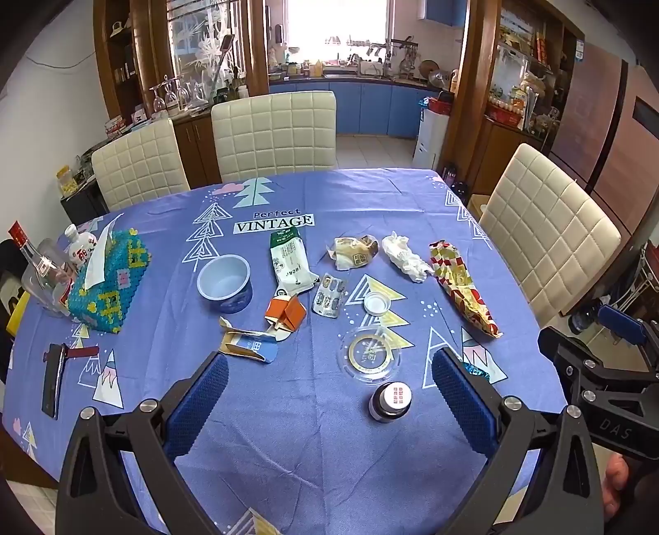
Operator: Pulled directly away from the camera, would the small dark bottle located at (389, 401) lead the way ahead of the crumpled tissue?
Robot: No.
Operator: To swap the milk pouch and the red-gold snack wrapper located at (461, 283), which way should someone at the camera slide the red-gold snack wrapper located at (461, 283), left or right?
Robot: Left.
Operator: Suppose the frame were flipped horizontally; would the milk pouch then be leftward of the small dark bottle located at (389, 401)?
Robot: No.
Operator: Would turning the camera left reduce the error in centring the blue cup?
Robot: Yes.
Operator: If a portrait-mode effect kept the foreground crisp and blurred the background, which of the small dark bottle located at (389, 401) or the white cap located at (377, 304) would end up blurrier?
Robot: The white cap.
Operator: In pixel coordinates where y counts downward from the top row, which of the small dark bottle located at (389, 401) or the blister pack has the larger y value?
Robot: The small dark bottle.
